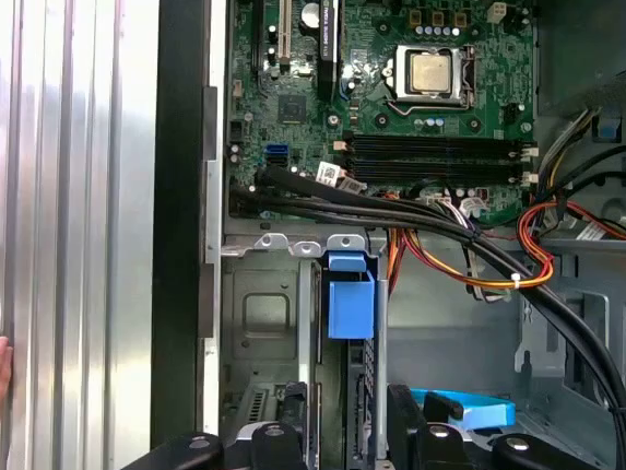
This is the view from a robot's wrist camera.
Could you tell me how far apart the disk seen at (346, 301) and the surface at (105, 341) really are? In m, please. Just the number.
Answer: 0.244
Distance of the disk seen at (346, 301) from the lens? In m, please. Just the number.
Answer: 0.198
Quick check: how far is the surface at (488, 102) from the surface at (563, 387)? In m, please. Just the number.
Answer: 0.225
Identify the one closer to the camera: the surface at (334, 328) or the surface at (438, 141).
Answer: surface at (334, 328)
